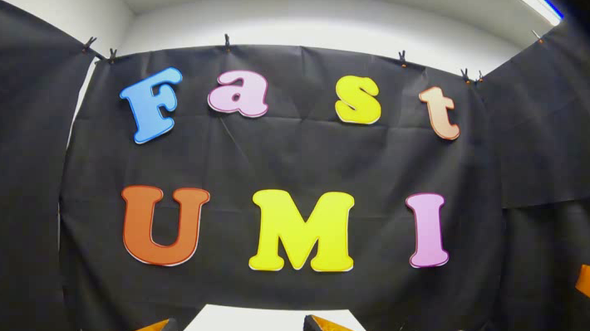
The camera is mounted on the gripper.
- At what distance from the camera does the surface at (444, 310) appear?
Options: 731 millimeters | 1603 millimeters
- 731 millimeters
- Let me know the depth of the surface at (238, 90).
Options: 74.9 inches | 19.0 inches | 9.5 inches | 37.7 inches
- 37.7 inches
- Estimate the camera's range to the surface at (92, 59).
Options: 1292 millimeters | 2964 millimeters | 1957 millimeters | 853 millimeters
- 853 millimeters
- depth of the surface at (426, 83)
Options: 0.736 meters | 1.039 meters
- 1.039 meters
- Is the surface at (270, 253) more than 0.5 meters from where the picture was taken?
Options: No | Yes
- Yes
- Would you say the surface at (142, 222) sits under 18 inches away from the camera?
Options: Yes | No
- No
